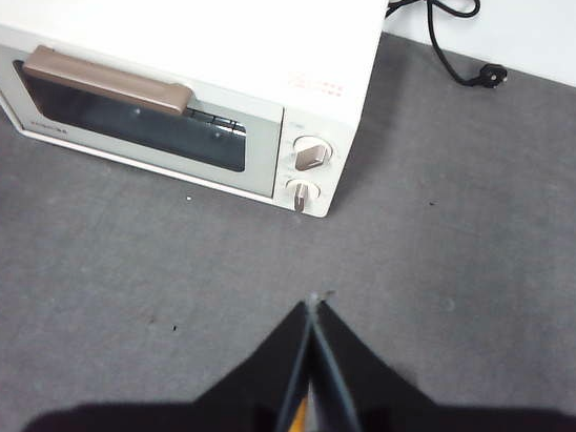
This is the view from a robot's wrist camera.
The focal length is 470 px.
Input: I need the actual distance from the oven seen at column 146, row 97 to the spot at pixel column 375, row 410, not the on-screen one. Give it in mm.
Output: 377 millimetres
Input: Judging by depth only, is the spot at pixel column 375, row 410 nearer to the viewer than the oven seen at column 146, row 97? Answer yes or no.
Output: yes
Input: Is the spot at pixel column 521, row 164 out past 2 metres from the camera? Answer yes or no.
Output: no
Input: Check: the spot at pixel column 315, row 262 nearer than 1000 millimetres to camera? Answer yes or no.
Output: yes
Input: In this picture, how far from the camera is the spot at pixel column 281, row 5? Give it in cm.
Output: 44.9 centimetres
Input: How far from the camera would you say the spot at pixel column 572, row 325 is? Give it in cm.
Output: 55.0 centimetres
